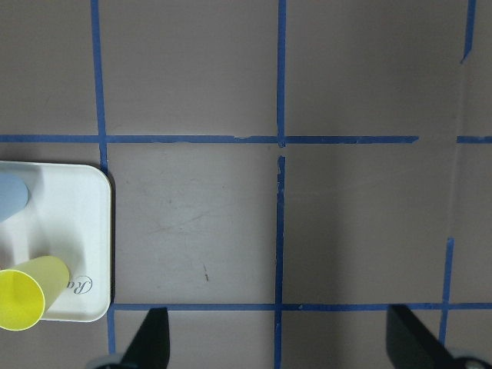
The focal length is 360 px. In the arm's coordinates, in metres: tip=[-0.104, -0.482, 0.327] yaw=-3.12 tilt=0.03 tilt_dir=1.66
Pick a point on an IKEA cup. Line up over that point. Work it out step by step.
IKEA cup: pixel (26, 299)
Where the gripper would land: (256, 195)
Error right in the image ≈ -0.308 m
Error up in the image ≈ -0.130 m
Image right, in the arm's axes = (cos(yaw), sin(yaw)) = (cos(-3.12), sin(-3.12)) = (-1.000, -0.022)
Image up, in the arm's axes = (-sin(yaw), cos(yaw)) = (0.022, -1.000)
Move = error right * image right + error up * image up = -0.308 * (-1.000, -0.022) + (-0.130) * (0.022, -1.000) = (0.305, 0.137) m
Goal = tip + move = (-0.104, -0.482) + (0.305, 0.137) = (0.201, -0.345) m
Distance to move = sqrt(0.305^2 + 0.137^2) = 0.334 m
Lined up before the move (within 0.02 m)? 0.334 >= 0.02, so no
